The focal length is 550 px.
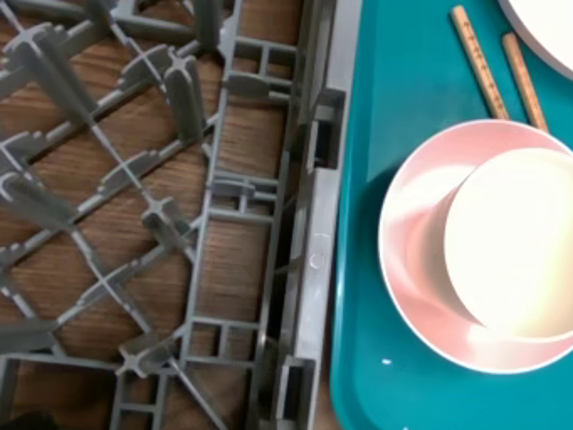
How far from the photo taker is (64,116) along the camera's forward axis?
0.929ft

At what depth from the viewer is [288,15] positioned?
0.998ft

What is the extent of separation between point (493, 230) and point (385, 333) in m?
0.10

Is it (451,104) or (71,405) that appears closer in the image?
(71,405)

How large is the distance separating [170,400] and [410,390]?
12.2 centimetres

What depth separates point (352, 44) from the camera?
19.9cm

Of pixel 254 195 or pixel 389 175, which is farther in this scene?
pixel 389 175

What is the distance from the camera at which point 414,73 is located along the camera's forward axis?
30.7cm

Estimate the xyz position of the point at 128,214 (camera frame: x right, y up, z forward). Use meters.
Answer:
(-0.078, 0.000, 0.278)

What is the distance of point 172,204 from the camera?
0.899ft

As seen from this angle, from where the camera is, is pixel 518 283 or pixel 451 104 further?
pixel 451 104

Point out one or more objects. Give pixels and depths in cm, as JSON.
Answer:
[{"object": "grey dish rack", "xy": [39, 197], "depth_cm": 21.4}, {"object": "pink bowl", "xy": [410, 264], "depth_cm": 24.2}, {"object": "small white cup", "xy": [533, 247], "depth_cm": 21.4}]

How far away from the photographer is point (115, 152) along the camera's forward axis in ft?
0.88

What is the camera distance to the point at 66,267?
0.27 m

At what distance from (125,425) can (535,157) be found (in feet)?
0.70

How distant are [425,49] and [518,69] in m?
0.06

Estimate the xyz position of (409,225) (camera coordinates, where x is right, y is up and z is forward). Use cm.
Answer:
(5.7, -0.5, 24.9)

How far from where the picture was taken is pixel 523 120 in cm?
30.7
